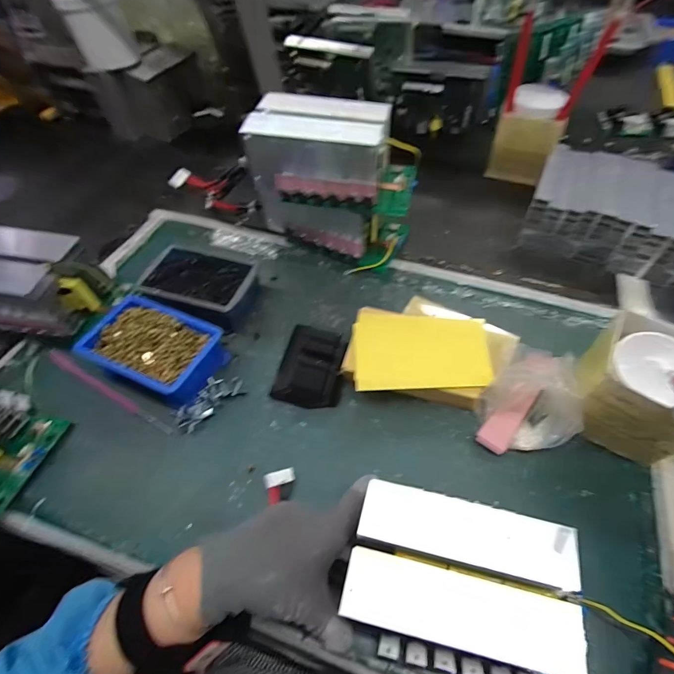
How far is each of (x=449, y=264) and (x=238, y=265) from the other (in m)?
0.33

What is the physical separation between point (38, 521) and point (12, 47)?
3.429ft

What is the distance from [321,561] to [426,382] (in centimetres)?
22.4

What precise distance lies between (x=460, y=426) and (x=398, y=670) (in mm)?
243

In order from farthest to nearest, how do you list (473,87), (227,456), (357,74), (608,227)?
(357,74) → (473,87) → (608,227) → (227,456)

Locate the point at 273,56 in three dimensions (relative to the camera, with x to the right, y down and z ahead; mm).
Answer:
(-117, -539, 772)

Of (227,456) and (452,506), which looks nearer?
(452,506)

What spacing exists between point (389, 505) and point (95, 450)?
338mm

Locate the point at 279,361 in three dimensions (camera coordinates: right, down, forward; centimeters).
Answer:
(-7.4, 3.7, 48.9)

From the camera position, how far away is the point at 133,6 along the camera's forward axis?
0.93 metres

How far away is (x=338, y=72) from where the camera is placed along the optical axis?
0.79 metres

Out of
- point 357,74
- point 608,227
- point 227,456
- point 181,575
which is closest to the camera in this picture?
point 181,575

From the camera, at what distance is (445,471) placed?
1.297ft

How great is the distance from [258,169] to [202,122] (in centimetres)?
44.7

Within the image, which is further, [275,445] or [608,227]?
[608,227]

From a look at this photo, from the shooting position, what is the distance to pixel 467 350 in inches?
17.29

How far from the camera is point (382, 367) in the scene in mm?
430

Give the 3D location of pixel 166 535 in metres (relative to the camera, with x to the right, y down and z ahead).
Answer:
(-0.168, 0.199, 0.359)

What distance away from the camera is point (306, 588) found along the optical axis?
270 mm

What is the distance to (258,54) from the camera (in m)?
0.76

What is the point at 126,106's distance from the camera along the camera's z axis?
81.4 centimetres

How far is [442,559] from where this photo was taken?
0.29 meters

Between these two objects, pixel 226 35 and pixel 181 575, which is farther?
pixel 226 35
